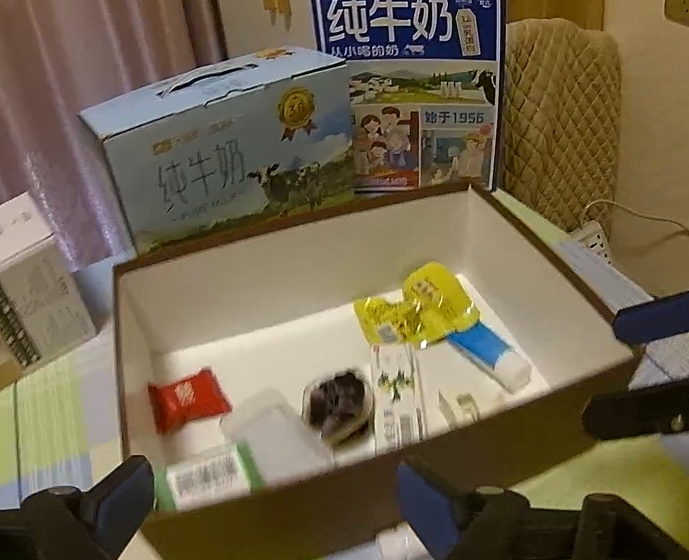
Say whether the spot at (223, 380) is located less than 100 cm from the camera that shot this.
Yep
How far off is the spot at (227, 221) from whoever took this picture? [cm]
54.3 cm
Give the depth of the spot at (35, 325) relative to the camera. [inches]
17.6 in
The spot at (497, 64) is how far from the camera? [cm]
58.1 cm
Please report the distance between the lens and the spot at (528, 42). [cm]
74.1 cm
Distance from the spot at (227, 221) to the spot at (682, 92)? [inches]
33.7 in
